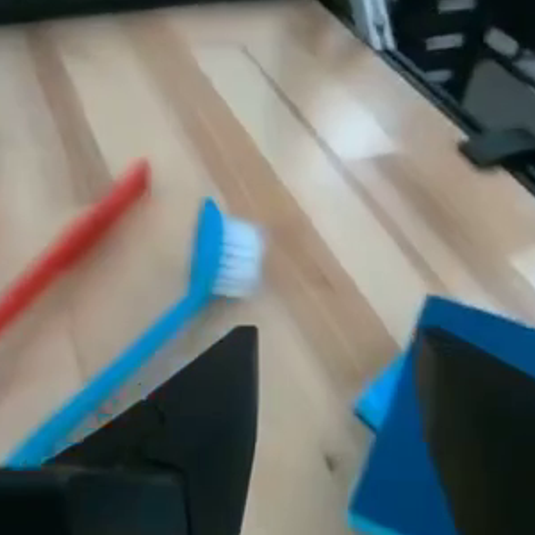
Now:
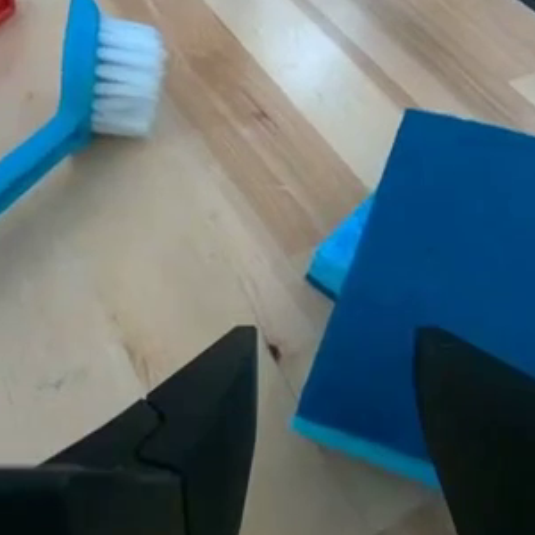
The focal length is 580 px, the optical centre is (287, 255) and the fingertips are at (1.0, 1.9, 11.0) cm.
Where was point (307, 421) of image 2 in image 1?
[356, 516]
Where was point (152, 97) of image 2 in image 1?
[253, 277]
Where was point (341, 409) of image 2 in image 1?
[383, 508]
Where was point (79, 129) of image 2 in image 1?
[204, 297]
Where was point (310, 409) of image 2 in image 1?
[360, 512]
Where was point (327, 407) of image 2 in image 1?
[371, 511]
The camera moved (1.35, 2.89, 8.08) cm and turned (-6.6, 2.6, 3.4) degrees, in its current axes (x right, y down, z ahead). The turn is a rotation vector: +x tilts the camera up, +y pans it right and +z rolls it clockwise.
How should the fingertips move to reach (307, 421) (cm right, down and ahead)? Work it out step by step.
In image 1: (356, 516)
Lens distortion: small
Without the rotation = (356, 516) rotated by (6.6, -2.6, -3.4) degrees = (340, 435)
Shift in x = 340 − 307 = 33 px
Pixels from centre = 340 − 287 = 53 px
Depth = (focal length × move right − pixels from centre × move ahead) / shift = (580 × 1.35 − 53 × 8.08) / 33 = (783 − 428.24) / 33 = 354.76 / 33 = 10.8 cm
Right of the camera = (x − centre x) × depth / focal length = (307 − 287) × 10.8 / 580 = 0.4 cm
Down from the camera = (y − centre y) × depth / focal length = (421 − 255) × 10.8 / 580 = 3.1 cm
From the fingertips = (right, down, depth) − fingertips = (0.4, 3.1, 10.8) − (1.0, 1.9, 11.0) = (-0.6, 1.2, -0.2) cm
If I closed now, would that point be between the fingertips? maybe
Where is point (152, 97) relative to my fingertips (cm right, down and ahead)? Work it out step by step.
In image 1: (253, 277)
Lens distortion: small
Without the rotation = (253, 277) rotated by (6.6, -2.6, -3.4) degrees = (226, 213)
Shift in y = 213 − 97 = 116 px
Pixels from centre = 213 − 255 = -42 px
Depth = (focal length × move down − pixels from centre × move ahead) / shift = (580 × 2.89 − (-42) × 8.08) / 116 = (1676.2 − (-339.36)) / 116 = 2015.56 / 116 = 17.4 cm
Right of the camera = (x − centre x) × depth / focal length = (152 − 287) × 17.4 / 580 = -4.0 cm
Down from the camera = (y − centre y) × depth / focal length = (97 − 255) × 17.4 / 580 = -4.7 cm
From the fingertips = (right, down, depth) − fingertips = (-4.0, -4.7, 17.4) − (1.0, 1.9, 11.0) = (-5.0, -6.6, 6.4) cm
If I closed now, would that point be between the fingertips? no
